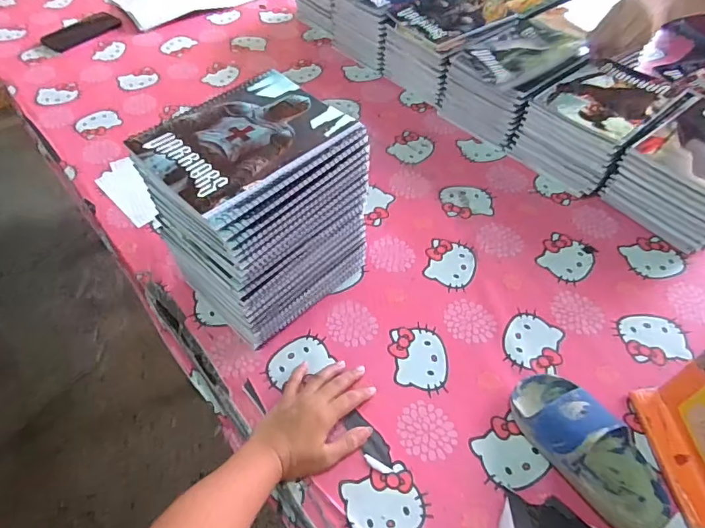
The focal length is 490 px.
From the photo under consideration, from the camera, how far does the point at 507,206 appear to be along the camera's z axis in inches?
30.15

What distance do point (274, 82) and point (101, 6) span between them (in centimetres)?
90.7

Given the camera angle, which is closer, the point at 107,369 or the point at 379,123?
the point at 379,123

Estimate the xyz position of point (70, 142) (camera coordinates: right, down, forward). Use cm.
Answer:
(-50.1, -21.7, 86.9)

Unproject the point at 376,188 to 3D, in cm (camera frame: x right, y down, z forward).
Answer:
(3.9, -12.2, 78.9)

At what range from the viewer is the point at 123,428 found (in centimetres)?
140.6

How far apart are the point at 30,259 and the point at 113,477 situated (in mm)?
876

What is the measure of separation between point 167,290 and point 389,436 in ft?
1.168

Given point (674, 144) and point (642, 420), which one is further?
point (674, 144)

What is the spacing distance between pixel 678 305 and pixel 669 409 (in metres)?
0.178

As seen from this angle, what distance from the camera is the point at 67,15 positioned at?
116.6cm

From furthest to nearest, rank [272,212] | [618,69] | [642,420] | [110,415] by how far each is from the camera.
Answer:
[110,415]
[618,69]
[642,420]
[272,212]

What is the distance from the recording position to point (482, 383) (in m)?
0.583

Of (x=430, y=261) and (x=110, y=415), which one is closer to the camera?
(x=430, y=261)

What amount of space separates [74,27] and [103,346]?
3.121 ft

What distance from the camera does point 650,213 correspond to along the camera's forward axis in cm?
72.1

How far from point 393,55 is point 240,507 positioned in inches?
32.96

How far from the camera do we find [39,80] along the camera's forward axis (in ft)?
3.253

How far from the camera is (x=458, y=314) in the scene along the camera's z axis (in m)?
0.642

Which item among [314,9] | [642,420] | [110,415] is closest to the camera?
[642,420]

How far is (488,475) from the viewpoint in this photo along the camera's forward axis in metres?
0.515

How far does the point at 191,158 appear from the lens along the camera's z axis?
488 millimetres

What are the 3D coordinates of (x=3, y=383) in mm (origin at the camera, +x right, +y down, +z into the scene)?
(-1086, 371, 1521)
